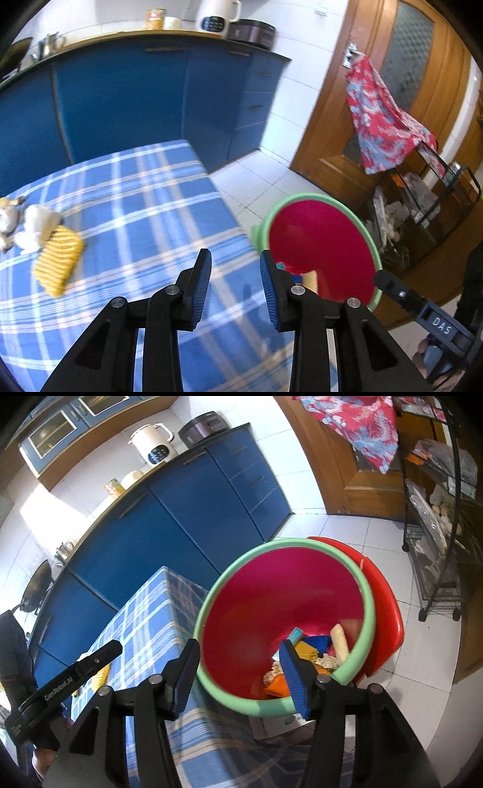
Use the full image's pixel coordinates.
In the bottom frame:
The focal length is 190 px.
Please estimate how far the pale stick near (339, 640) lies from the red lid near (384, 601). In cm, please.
15.8

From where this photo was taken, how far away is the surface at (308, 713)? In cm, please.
6.2

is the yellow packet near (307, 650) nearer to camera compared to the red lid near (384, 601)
no

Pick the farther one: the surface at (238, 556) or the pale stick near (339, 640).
surface at (238, 556)

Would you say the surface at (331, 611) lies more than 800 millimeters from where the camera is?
no

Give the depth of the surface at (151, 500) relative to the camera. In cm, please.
64.8

